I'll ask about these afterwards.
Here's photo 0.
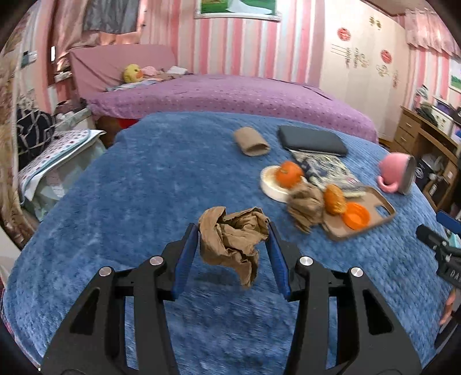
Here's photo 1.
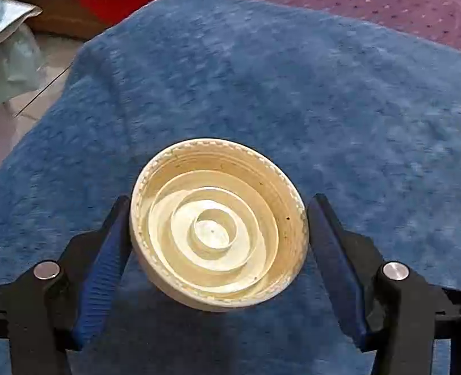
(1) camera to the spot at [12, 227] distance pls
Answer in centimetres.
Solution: 17
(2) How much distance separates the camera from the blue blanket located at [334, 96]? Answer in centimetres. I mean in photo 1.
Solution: 25
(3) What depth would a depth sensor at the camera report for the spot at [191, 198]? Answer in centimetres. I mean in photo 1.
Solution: 12
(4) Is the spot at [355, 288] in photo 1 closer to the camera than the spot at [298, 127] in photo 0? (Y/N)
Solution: Y.
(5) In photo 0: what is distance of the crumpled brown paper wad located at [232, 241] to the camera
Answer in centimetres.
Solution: 10
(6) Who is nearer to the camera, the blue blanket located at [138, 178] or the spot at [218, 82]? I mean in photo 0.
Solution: blue blanket located at [138, 178]
